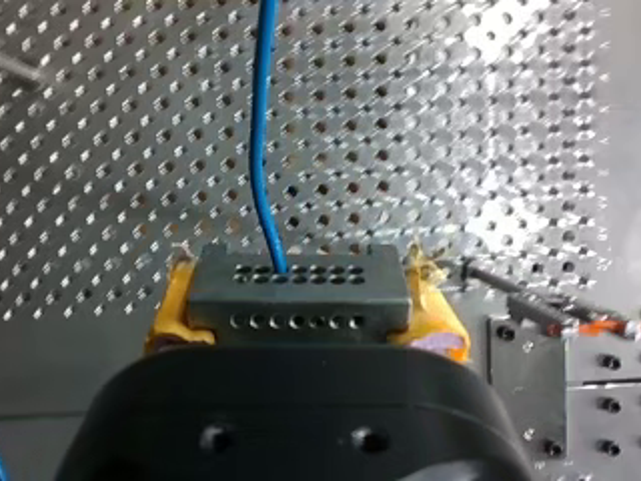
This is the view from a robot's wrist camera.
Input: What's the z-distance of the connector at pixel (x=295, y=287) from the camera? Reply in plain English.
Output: The depth is 11.8 cm.
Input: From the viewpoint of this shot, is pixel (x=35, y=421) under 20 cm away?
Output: No.
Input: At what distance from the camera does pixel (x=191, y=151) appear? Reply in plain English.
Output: Pixel (x=191, y=151) sits about 38.8 cm away.
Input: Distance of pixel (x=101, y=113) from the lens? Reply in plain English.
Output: That's 38.3 cm.
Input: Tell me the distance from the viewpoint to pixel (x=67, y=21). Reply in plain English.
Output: About 37.6 cm from the camera.
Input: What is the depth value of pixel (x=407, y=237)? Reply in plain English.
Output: I'd estimate 40.1 cm.
